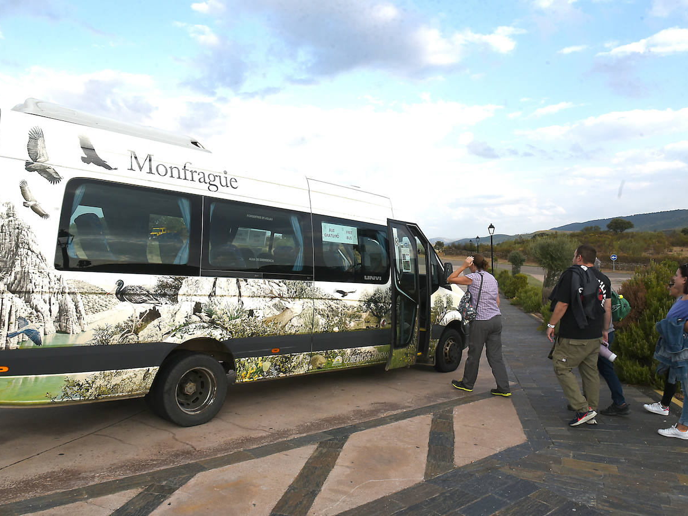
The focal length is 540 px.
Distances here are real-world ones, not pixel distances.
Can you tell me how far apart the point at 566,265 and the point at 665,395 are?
84.1 feet

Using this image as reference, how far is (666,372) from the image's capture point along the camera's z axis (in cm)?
604

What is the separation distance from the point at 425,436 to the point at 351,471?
121 cm

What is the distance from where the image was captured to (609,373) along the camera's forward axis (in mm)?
6084

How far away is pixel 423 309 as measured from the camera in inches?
315

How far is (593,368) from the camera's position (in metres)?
5.79

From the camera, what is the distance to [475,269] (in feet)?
24.1

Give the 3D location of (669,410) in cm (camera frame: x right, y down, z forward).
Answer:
(376, 176, 620)

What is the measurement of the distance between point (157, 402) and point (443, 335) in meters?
4.66

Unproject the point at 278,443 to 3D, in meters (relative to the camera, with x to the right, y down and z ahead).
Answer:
(-0.62, 1.74, 5.05)

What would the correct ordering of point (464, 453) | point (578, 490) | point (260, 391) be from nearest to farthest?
point (578, 490) → point (464, 453) → point (260, 391)

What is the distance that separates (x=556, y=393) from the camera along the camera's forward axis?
7249mm

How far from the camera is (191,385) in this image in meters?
5.46

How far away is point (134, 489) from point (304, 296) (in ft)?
9.45

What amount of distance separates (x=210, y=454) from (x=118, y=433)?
1.15 meters

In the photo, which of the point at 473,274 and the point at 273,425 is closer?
the point at 273,425

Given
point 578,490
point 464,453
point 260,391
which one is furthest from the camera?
point 260,391

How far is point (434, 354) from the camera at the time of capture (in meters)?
8.24

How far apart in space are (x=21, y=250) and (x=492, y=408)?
5.20 meters

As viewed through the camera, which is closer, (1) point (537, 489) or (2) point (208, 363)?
(1) point (537, 489)

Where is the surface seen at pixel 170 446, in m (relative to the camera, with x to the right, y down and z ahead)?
(-1.58, 1.72, 4.90)

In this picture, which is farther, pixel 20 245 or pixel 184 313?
pixel 184 313

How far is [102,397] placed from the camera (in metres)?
4.70
